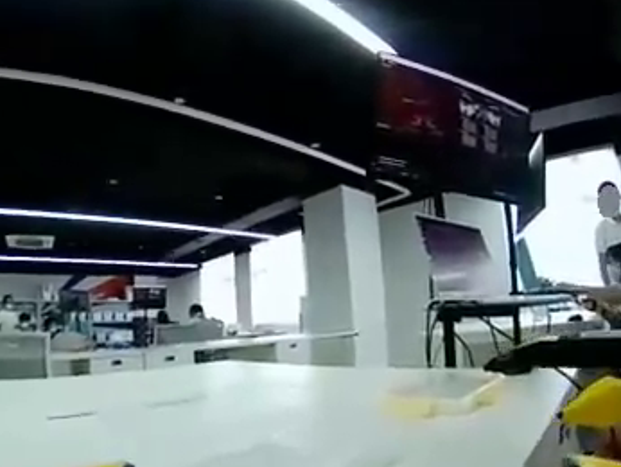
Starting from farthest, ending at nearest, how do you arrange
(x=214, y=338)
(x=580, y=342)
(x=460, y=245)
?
(x=214, y=338) > (x=460, y=245) > (x=580, y=342)

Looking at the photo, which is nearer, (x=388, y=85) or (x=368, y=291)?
(x=388, y=85)

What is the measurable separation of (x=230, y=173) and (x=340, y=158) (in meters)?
1.368

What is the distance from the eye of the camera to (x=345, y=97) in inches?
137.43

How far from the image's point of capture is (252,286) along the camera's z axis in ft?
19.243

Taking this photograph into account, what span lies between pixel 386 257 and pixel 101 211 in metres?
4.174

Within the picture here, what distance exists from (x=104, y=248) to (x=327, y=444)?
6362mm

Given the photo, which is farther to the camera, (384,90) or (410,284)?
(410,284)

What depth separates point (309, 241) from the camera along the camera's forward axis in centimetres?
504.6

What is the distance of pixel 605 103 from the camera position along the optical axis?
10.423 ft

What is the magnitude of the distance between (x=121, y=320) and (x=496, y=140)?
5583 millimetres

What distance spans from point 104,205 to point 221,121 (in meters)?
2.575

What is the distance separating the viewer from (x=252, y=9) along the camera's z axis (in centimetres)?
235.1

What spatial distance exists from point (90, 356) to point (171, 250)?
13.099 ft

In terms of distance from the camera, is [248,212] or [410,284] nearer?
[410,284]

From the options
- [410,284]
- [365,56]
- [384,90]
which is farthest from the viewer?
[410,284]

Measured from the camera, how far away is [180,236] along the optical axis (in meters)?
5.882

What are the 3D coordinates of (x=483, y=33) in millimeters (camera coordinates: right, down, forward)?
(1391, -1764, 2655)

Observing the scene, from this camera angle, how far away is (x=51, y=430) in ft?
1.257

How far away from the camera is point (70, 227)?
5079 millimetres

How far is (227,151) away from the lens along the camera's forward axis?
4162 millimetres

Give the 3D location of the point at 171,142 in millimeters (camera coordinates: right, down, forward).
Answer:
(-1489, -1000, 3801)

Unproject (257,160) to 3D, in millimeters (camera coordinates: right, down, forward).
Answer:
(-633, -871, 4435)
